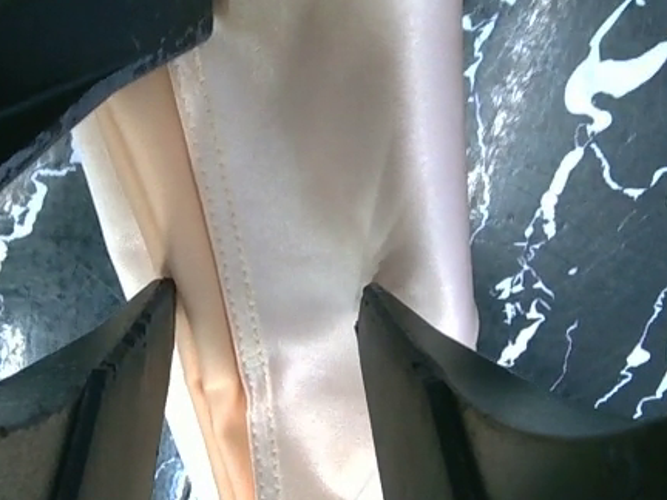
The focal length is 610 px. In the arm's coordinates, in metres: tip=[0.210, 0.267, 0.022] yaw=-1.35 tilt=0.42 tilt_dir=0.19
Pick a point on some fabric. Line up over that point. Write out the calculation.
Fabric: pixel (278, 170)
Where the gripper would land: (266, 298)
Offset right in the image ~ 0.004 m
Offset up in the image ~ 0.034 m
Image right, in the arm's axes = (cos(yaw), sin(yaw)) = (cos(-1.35), sin(-1.35)) = (0.219, -0.976)
Image up, in the arm's axes = (-sin(yaw), cos(yaw)) = (0.976, 0.219)
Move = offset right * image right + offset up * image up = 0.004 * (0.219, -0.976) + 0.034 * (0.976, 0.219) = (0.034, 0.004) m
Goal = tip + move = (0.210, 0.267) + (0.034, 0.004) = (0.244, 0.271) m
Distance to move = sqrt(0.034**2 + 0.004**2) = 0.034 m
Lined up before the move (within 0.02 m)? 0.034 >= 0.02, so no
